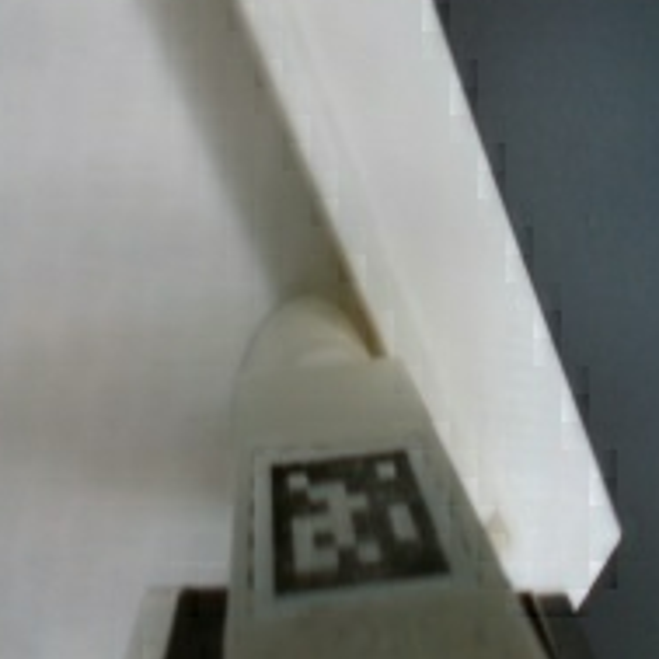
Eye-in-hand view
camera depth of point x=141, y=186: 12 cm.
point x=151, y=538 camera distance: 13 cm.
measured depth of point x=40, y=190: 11 cm.
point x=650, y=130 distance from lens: 14 cm.
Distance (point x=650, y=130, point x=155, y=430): 13 cm.
